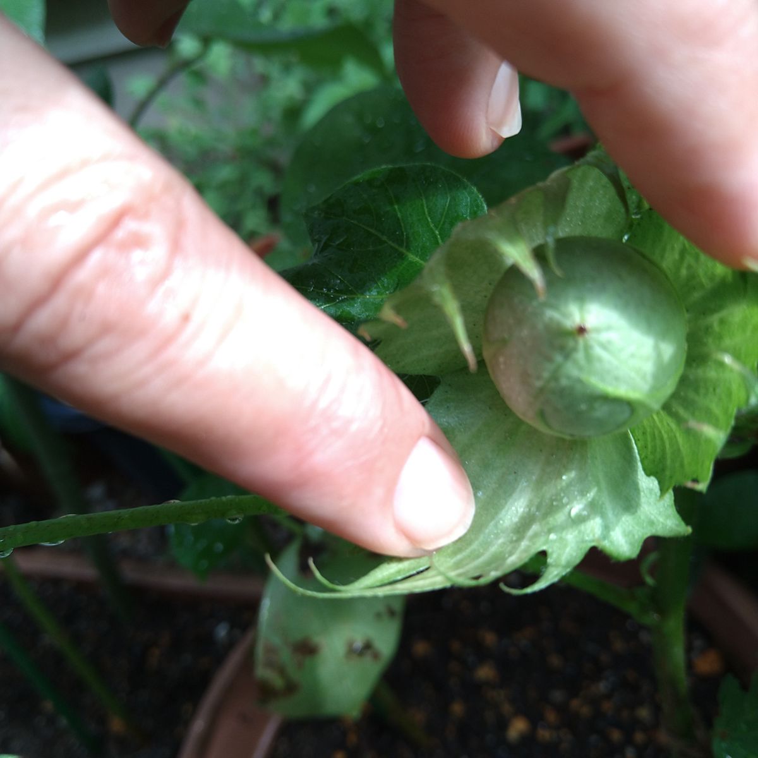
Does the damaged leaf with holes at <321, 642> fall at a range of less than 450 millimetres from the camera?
Yes

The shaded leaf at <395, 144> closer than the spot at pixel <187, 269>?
No

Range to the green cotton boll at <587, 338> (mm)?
Around 122 millimetres

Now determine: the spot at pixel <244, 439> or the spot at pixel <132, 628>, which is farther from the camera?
The spot at pixel <132, 628>

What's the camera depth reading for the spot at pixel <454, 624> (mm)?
Around 230 millimetres

